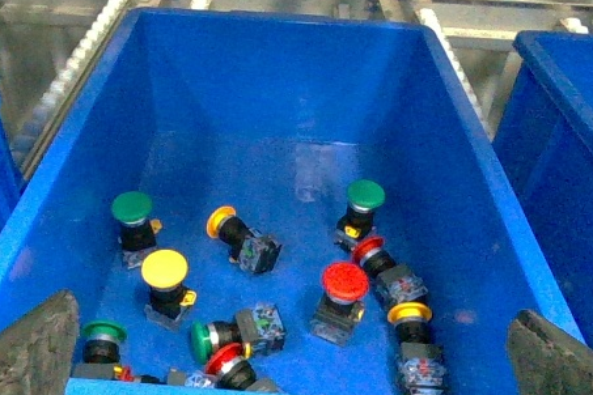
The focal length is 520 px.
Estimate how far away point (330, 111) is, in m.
0.690
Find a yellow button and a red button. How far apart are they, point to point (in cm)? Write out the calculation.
Yellow button: at (165, 268), depth ~ 44.8 cm
Red button: at (346, 283), depth ~ 44.0 cm
Difference across the image ~ 15.3 cm
Depth difference = 44.8 - 44.0 = 0.8 cm
Straight-line distance = sqrt(difference across the image**2 + depth difference**2) = sqrt(15.3**2 + 0.8**2) = 15.3 cm
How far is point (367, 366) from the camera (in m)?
0.453
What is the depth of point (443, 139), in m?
0.496
